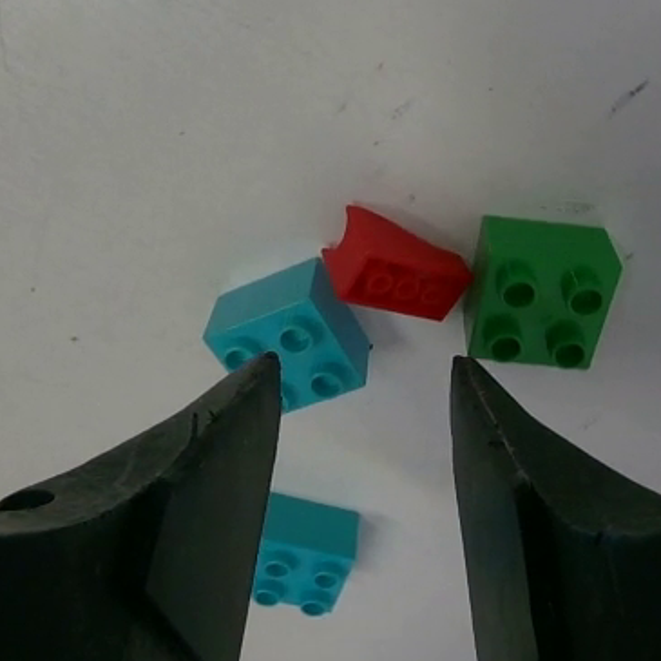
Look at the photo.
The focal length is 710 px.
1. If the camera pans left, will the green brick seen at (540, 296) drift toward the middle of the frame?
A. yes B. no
B.
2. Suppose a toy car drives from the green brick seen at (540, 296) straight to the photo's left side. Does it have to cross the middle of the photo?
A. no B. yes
B.
